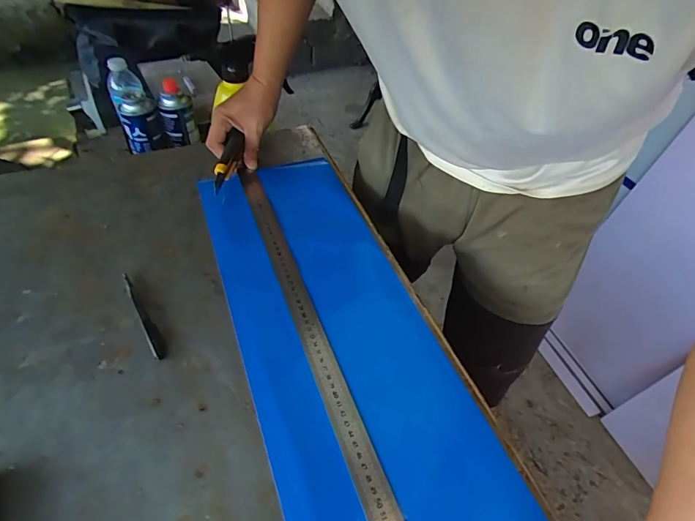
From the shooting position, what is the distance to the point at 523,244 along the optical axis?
1.772ft

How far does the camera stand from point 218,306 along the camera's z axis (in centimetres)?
46.8

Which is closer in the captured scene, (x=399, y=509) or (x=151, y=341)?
(x=399, y=509)

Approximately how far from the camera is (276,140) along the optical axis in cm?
70.3

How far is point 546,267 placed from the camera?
0.539m

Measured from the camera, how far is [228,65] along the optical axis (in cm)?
76.1

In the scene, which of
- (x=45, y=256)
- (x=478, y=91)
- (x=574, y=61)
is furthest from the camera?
(x=45, y=256)

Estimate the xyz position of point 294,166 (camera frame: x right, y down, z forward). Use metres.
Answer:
(-0.084, -0.150, 0.663)

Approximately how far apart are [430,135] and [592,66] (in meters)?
0.183

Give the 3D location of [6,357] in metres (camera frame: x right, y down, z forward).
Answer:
(-0.341, 0.097, 0.417)

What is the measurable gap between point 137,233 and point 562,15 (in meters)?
0.501

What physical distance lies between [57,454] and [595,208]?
62.0 cm

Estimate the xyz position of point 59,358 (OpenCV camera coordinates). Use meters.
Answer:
(-0.288, 0.098, 0.416)

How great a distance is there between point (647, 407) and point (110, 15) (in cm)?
173.7

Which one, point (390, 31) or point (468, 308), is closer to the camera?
point (390, 31)

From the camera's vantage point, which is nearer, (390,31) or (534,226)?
(390,31)

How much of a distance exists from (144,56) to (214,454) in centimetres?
105.6

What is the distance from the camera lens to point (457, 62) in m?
0.298

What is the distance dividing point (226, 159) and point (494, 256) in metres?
0.401

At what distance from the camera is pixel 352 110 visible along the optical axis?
94.10 inches

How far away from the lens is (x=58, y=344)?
42.6cm

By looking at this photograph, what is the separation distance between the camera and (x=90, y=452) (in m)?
0.364

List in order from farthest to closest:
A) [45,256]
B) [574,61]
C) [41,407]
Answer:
[45,256]
[41,407]
[574,61]
